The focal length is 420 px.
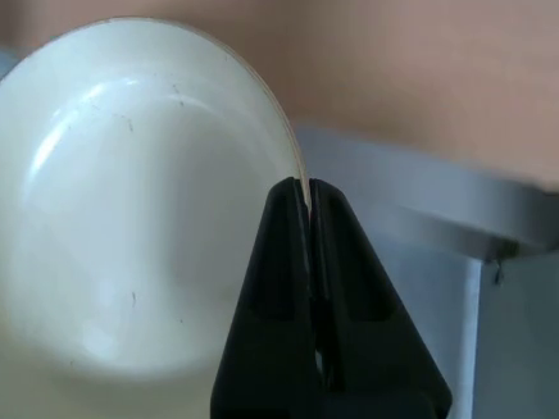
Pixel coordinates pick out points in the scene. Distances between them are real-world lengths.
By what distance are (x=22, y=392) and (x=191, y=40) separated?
14.0 centimetres

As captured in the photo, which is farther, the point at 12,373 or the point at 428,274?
the point at 428,274

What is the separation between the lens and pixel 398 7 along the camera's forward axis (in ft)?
0.71

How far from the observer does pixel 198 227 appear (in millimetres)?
158

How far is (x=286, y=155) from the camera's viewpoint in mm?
130

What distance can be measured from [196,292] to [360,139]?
4.27 inches

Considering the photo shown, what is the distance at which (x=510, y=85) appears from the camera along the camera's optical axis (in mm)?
198

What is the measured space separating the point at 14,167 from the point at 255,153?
0.10 meters

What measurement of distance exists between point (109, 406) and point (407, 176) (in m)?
0.48

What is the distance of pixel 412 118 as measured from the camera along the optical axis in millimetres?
204

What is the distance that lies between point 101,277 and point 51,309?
0.081ft

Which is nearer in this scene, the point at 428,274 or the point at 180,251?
the point at 180,251

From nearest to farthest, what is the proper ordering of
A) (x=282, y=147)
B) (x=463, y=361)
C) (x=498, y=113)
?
(x=282, y=147) → (x=498, y=113) → (x=463, y=361)

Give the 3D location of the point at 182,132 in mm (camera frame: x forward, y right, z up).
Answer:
(159, -37, 29)

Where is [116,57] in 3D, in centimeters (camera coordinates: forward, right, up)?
(15.5, -6.1, 5.7)

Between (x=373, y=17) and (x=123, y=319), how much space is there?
191mm

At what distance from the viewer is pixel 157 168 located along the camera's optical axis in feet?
0.54

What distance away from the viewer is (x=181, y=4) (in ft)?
0.80

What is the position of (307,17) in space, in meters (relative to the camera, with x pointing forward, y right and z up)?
(0.226, 0.015, 0.105)

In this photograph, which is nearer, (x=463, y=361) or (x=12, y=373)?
(x=12, y=373)

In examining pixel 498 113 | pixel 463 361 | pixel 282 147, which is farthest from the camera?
pixel 463 361

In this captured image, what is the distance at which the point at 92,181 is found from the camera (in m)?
0.17

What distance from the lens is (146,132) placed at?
0.537 ft
